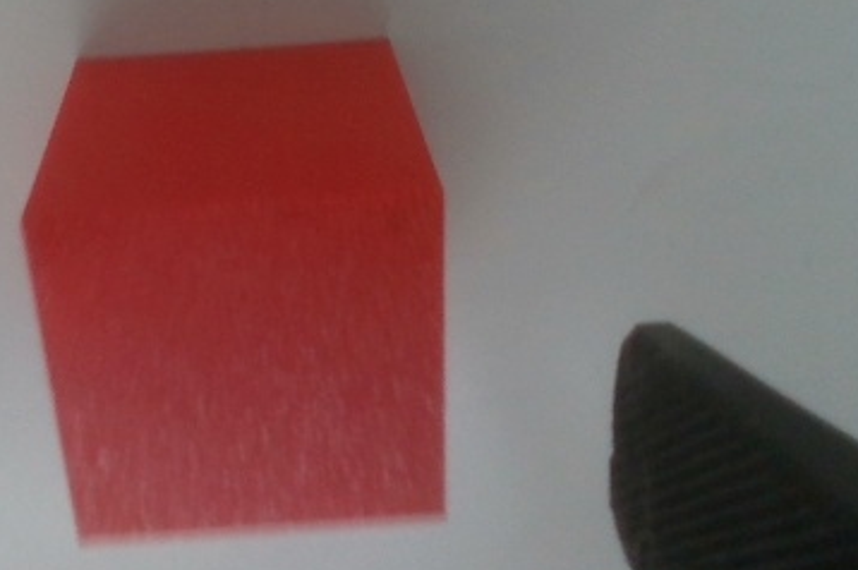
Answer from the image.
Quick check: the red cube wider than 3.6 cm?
yes
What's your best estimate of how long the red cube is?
6.8 cm
